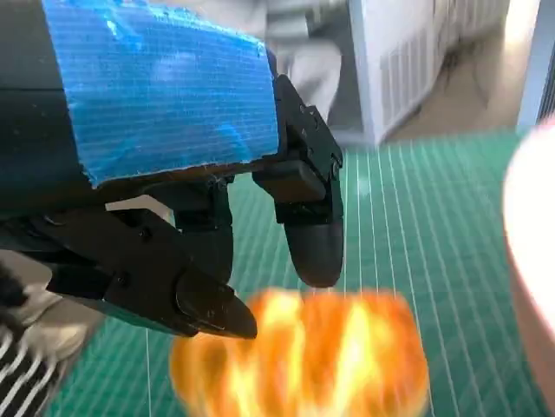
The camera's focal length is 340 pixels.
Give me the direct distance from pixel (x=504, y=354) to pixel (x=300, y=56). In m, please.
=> 1.25
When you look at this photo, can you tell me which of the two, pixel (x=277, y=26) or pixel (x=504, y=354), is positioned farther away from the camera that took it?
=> pixel (x=277, y=26)
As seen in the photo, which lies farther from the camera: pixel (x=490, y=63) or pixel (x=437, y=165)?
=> pixel (x=490, y=63)
